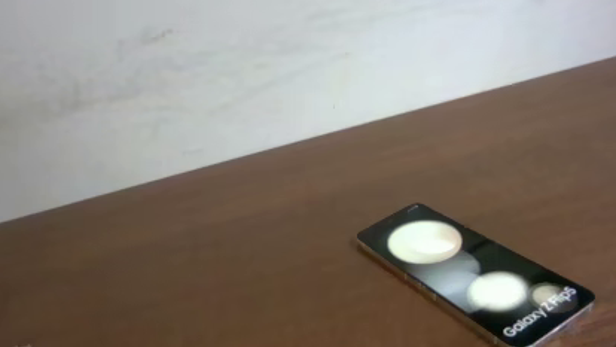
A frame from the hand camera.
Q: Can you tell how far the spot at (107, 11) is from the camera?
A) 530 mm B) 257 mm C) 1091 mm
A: A) 530 mm
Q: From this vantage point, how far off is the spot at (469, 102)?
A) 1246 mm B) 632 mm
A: B) 632 mm
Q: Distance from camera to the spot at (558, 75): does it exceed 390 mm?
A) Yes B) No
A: A) Yes
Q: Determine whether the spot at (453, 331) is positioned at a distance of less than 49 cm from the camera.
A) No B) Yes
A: B) Yes
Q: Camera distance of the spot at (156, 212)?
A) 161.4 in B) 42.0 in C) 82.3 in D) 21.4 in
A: D) 21.4 in
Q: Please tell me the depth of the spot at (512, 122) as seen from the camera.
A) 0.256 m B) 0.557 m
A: B) 0.557 m
